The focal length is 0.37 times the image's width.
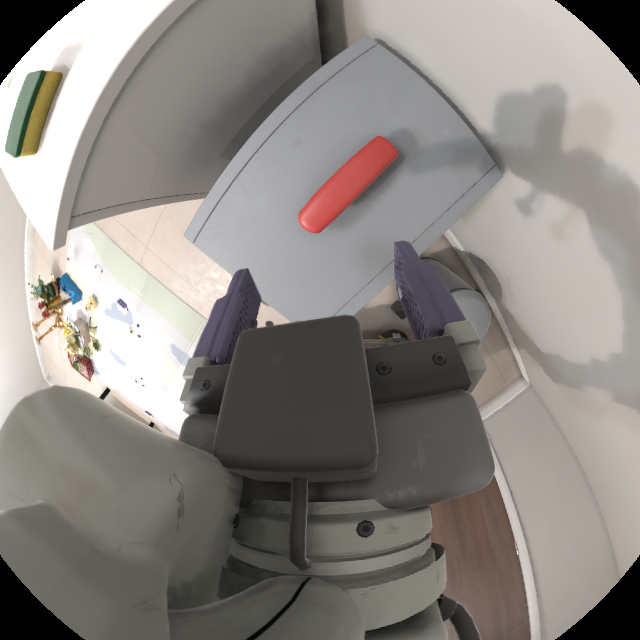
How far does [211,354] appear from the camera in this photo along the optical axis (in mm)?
101

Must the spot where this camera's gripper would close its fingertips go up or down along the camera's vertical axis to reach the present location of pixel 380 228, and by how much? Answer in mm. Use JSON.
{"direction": "up", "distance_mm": 88}

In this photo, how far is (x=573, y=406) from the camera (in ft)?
1.594

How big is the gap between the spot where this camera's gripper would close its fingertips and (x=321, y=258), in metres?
0.171

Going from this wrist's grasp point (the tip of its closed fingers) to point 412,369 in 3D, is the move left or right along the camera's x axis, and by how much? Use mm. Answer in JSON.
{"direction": "right", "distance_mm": 25}

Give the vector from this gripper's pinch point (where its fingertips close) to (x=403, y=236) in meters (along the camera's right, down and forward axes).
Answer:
(0.111, -0.080, 0.140)

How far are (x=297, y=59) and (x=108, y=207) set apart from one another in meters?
0.385

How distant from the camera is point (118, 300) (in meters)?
1.070

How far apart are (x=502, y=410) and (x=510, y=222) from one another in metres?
1.498

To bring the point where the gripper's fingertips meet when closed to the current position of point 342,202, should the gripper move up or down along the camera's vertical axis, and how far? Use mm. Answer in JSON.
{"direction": "up", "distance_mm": 90}

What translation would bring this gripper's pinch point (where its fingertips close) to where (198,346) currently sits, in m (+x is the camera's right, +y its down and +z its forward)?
(-0.061, 0.045, -0.049)

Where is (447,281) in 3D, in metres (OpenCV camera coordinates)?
(0.401, -0.121, 0.673)

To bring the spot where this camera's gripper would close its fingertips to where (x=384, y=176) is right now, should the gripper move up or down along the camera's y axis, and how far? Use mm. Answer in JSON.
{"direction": "up", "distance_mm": 149}

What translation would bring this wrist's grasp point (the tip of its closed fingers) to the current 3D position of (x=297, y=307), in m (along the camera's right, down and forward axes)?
(-0.035, 0.014, 0.202)

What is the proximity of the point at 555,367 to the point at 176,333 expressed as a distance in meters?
1.745

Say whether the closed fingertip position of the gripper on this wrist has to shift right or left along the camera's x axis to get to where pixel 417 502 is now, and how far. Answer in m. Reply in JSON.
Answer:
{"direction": "right", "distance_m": 0.021}

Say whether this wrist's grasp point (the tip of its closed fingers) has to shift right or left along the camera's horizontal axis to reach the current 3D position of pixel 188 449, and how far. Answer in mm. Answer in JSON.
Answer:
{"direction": "left", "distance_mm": 23}

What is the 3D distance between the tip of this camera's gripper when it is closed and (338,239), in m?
0.167

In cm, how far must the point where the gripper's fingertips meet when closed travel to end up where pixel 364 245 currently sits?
17.5

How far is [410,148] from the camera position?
0.769 feet
